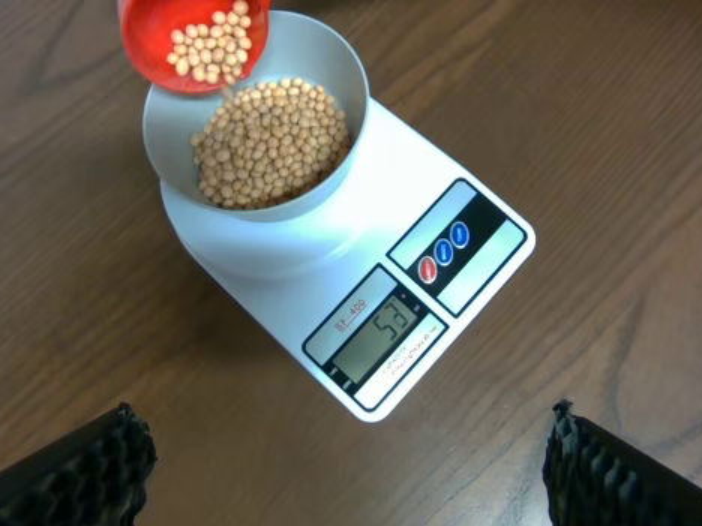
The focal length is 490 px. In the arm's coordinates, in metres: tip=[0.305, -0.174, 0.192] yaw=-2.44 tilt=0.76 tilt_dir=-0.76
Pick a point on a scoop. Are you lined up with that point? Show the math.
Scoop: at (149, 45)
Where the gripper would land if it went straight down: (384, 426)
Offset right in the image ≈ -0.097 m
Offset up in the image ≈ 0.162 m
Image right, in the arm's axes = (cos(yaw), sin(yaw)) = (cos(-2.44), sin(-2.44)) = (-0.764, -0.645)
Image up, in the arm's axes = (-sin(yaw), cos(yaw)) = (0.645, -0.764)
Move = offset right · image right + offset up · image up = -0.097 · (-0.764, -0.645) + 0.162 · (0.645, -0.764) = (0.179, -0.061) m
Goal = tip + move = (0.305, -0.174) + (0.179, -0.061) = (0.484, -0.235) m
Distance to move = √(0.179² + (-0.061)²) = 0.189 m
Lined up (within 0.02 m)? 0.189 ≥ 0.02, so no
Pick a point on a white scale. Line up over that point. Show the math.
White scale: at (366, 277)
Where the gripper would land if it went straight down: (384, 426)
Offset right in the image ≈ -0.008 m
Offset up in the image ≈ 0.084 m
Image right, in the arm's axes = (cos(yaw), sin(yaw)) = (cos(-2.44), sin(-2.44)) = (-0.764, -0.645)
Image up, in the arm's axes = (-sin(yaw), cos(yaw)) = (0.645, -0.764)
Move = offset right · image right + offset up · image up = -0.008 · (-0.764, -0.645) + 0.084 · (0.645, -0.764) = (0.060, -0.059) m
Goal = tip + move = (0.305, -0.174) + (0.060, -0.059) = (0.365, -0.233) m
Distance to move = √(0.060² + (-0.059)²) = 0.084 m
Lined up already (within 0.02 m)? 0.084 ≥ 0.02, so no
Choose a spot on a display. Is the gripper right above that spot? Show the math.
Display: at (386, 327)
Where the gripper would land if it went straight down: (384, 426)
Offset right in the image ≈ 0.003 m
Offset up in the image ≈ 0.055 m
Image right, in the arm's axes = (cos(yaw), sin(yaw)) = (cos(-2.44), sin(-2.44)) = (-0.764, -0.645)
Image up, in the arm's axes = (-sin(yaw), cos(yaw)) = (0.645, -0.764)
Move = offset right · image right + offset up · image up = 0.003 · (-0.764, -0.645) + 0.055 · (0.645, -0.764) = (0.033, -0.044) m
Goal = tip + move = (0.305, -0.174) + (0.033, -0.044) = (0.338, -0.218) m
Distance to move = √(0.033² + (-0.044)²) = 0.055 m
Lined up (within 0.02 m)? 0.055 ≥ 0.02, so no
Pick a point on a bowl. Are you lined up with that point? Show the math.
Bowl: at (309, 53)
Where the gripper would land if it went straight down: (384, 426)
Offset right in the image ≈ -0.037 m
Offset up in the image ≈ 0.204 m
Image right, in the arm's axes = (cos(yaw), sin(yaw)) = (cos(-2.44), sin(-2.44)) = (-0.764, -0.645)
Image up, in the arm's axes = (-sin(yaw), cos(yaw)) = (0.645, -0.764)
Move = offset right · image right + offset up · image up = -0.037 · (-0.764, -0.645) + 0.204 · (0.645, -0.764) = (0.160, -0.132) m
Goal = tip + move = (0.305, -0.174) + (0.160, -0.132) = (0.465, -0.306) m
Distance to move = √(0.160² + (-0.132)²) = 0.207 m
Lined up (within 0.02 m)? 0.207 ≥ 0.02, so no
